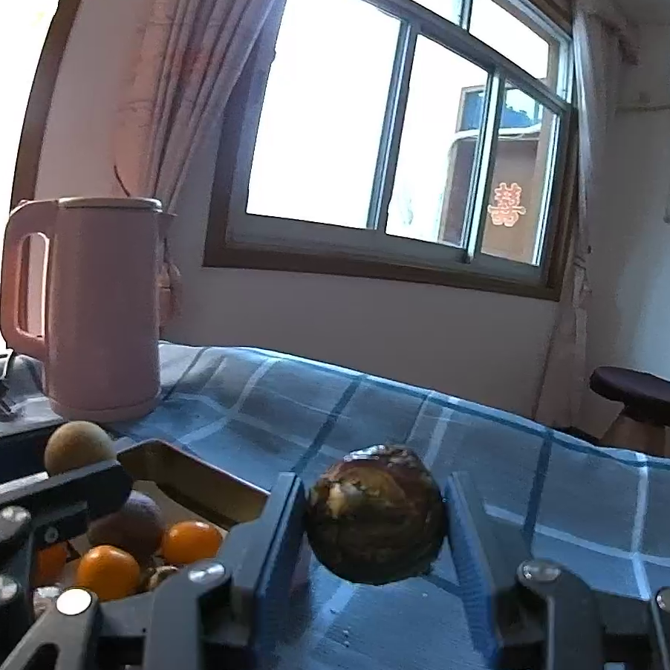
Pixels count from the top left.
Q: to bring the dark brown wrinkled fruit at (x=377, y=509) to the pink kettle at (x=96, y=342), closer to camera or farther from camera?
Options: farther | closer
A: farther
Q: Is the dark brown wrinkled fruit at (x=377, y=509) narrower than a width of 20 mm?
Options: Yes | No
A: No
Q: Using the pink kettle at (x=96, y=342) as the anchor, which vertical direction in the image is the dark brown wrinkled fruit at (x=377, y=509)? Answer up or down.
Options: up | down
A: down
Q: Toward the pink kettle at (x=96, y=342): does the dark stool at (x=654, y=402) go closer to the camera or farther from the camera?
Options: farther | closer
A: closer
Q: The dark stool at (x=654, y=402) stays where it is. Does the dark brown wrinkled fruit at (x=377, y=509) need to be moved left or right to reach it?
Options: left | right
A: right
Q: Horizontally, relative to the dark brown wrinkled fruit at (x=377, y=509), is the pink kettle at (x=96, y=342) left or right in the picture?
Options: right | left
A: left
